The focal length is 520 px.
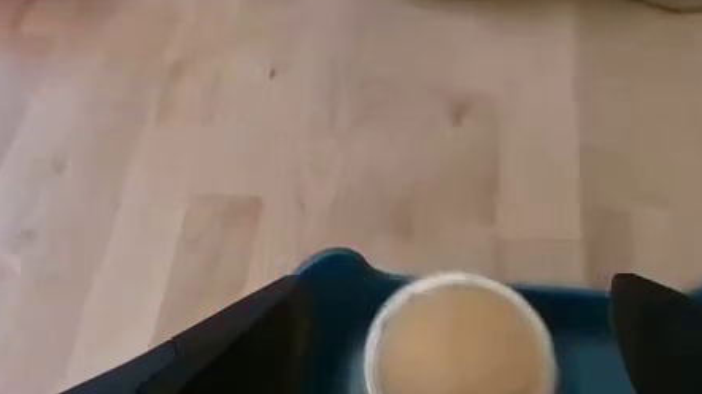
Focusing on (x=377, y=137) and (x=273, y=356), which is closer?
(x=273, y=356)

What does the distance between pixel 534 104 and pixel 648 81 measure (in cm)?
7.4

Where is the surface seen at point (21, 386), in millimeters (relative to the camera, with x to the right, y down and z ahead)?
(-181, 105, 299)

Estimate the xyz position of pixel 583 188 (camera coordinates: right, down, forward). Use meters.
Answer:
(0.136, -0.005, 0.287)

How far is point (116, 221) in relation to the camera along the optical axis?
33.5 cm

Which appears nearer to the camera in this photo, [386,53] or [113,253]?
[113,253]

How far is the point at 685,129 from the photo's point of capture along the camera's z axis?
0.955 feet

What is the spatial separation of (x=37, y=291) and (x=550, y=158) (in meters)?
0.316

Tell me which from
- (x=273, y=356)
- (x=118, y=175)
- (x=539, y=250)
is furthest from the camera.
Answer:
(x=118, y=175)

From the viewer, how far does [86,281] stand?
1.051 feet

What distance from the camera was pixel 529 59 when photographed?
331 mm

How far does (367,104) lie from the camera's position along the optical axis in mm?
338

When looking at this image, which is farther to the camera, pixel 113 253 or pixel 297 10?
pixel 297 10

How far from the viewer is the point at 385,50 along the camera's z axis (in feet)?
1.162

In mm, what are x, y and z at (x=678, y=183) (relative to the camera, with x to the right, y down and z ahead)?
(189, -8, 277)

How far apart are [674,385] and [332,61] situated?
0.312 meters

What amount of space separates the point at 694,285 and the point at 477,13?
8.76 inches

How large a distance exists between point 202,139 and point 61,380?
0.161 meters

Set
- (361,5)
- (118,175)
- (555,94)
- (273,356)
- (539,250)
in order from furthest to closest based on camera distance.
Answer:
(361,5) > (118,175) > (555,94) > (539,250) > (273,356)

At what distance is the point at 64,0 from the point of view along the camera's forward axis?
430 millimetres

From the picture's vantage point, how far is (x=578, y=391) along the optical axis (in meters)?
0.240

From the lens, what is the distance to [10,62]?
410mm

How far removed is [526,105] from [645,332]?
0.251m
